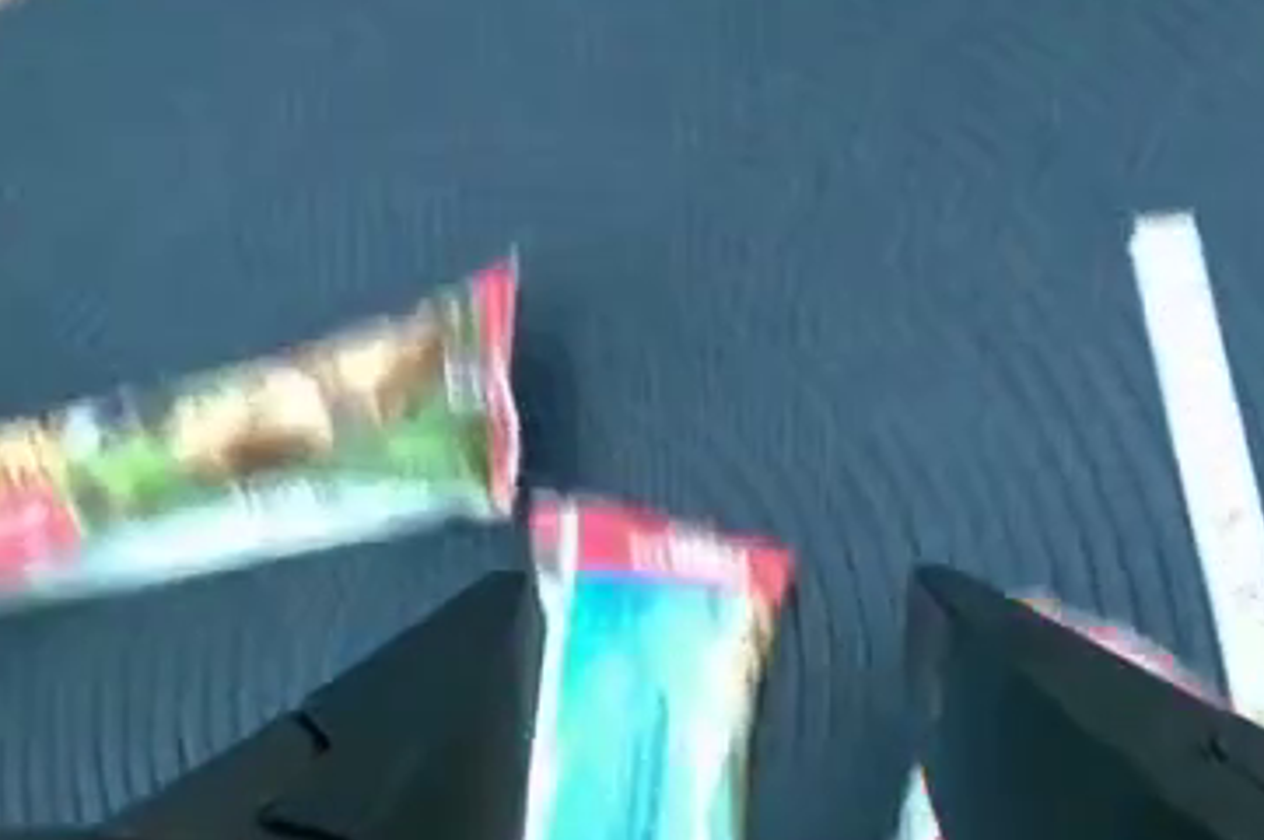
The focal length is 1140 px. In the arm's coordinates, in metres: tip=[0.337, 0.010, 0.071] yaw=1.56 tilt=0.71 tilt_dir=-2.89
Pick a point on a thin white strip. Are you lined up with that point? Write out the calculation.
Thin white strip: at (1209, 453)
Where the gripper would land if lowered straight down: (791, 700)
Offset right in the image ≈ 0.067 m
Offset up in the image ≈ 0.037 m
Image right, in the arm's axes = (cos(yaw), sin(yaw)) = (cos(1.56), sin(1.56)) = (0.011, 1.000)
Image up, in the arm's axes = (-sin(yaw), cos(yaw)) = (-1.000, 0.011)
Move = offset right · image right + offset up · image up = 0.067 · (0.011, 1.000) + 0.037 · (-1.000, 0.011) = (-0.036, 0.067) m
Target = tip + move = (0.337, 0.010) + (-0.036, 0.067) = (0.301, 0.077) m
Length of the move = √((-0.036)² + 0.067²) = 0.076 m
Lined up (within 0.02 m)? 0.076 ≥ 0.02, so no
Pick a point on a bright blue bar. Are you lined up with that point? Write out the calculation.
Bright blue bar: at (621, 750)
Where the gripper would land if lowered straight down: (791, 700)
Offset right in the image ≈ -0.024 m
Offset up in the image ≈ -0.008 m
Image right, in the arm's axes = (cos(yaw), sin(yaw)) = (cos(1.56), sin(1.56)) = (0.011, 1.000)
Image up, in the arm's axes = (-sin(yaw), cos(yaw)) = (-1.000, 0.011)
Move = offset right · image right + offset up · image up = -0.024 · (0.011, 1.000) + (-0.008) · (-1.000, 0.011) = (0.008, -0.024) m
Target = tip + move = (0.337, 0.010) + (0.008, -0.024) = (0.345, -0.014) m
Length of the move = √(0.008² + (-0.024)²) = 0.025 m
Lined up (within 0.02 m)? 0.025 ≥ 0.02, so no
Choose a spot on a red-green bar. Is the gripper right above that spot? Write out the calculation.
Red-green bar: at (197, 453)
Where the gripper would land if lowered straight down: (791, 700)
Offset right in the image ≈ -0.096 m
Offset up in the image ≈ 0.041 m
Image right, in the arm's axes = (cos(yaw), sin(yaw)) = (cos(1.56), sin(1.56)) = (0.011, 1.000)
Image up, in the arm's axes = (-sin(yaw), cos(yaw)) = (-1.000, 0.011)
Move = offset right · image right + offset up · image up = -0.096 · (0.011, 1.000) + 0.041 · (-1.000, 0.011) = (-0.042, -0.096) m
Target = tip + move = (0.337, 0.010) + (-0.042, -0.096) = (0.295, -0.086) m
Length of the move = √((-0.042)² + (-0.096)²) = 0.105 m
Lined up (within 0.02 m)? 0.105 ≥ 0.02, so no
